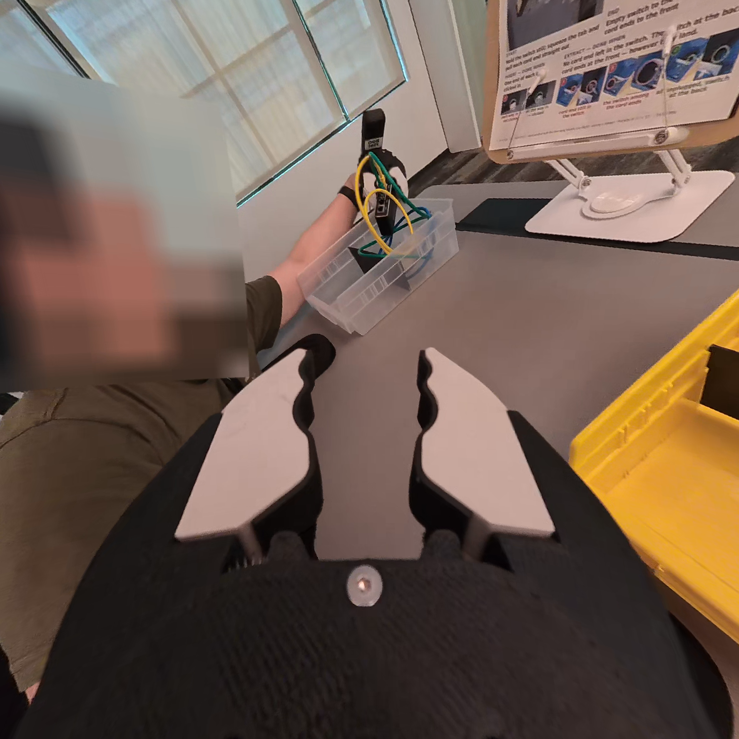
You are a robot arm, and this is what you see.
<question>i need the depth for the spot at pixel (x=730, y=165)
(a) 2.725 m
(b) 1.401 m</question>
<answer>b</answer>
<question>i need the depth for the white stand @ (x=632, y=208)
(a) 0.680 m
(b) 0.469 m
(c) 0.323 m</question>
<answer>b</answer>
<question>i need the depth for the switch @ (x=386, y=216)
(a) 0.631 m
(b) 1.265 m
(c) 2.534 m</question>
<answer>a</answer>
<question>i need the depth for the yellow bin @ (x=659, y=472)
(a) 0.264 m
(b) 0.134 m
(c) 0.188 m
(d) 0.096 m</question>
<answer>a</answer>
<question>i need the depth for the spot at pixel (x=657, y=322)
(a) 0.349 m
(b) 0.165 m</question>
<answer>a</answer>
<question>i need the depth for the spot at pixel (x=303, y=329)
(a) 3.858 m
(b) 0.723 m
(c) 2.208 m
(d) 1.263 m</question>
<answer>b</answer>
